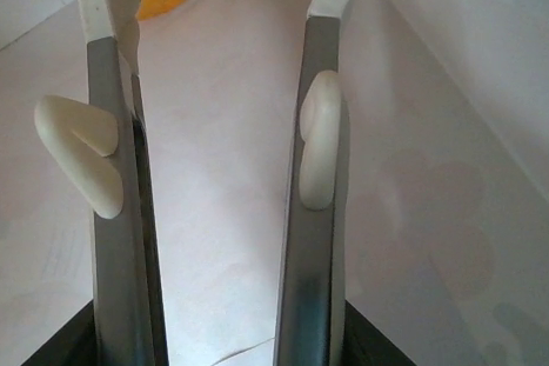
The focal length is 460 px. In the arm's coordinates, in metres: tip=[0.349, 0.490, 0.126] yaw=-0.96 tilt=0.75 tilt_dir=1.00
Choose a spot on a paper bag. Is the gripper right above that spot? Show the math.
Paper bag: pixel (443, 118)
Spot straight below the gripper: (216, 319)
Gap right in the picture ≈ 0.061 m
Gap up in the picture ≈ 0.068 m
Picture right, in the arm's axes = (cos(yaw), sin(yaw)) = (cos(-0.96), sin(-0.96)) = (0.574, -0.819)
Picture up, in the arm's axes = (-sin(yaw), cos(yaw)) = (0.819, 0.574)
Move = gap right × picture right + gap up × picture up = 0.061 × (0.574, -0.819) + 0.068 × (0.819, 0.574) = (0.091, -0.011) m
Goal = tip + move = (0.349, 0.490) + (0.091, -0.011) = (0.440, 0.479) m
Distance to move = √(0.091² + (-0.011)²) = 0.092 m
Lined up (within 0.02 m)? 0.092 ≥ 0.02, so no
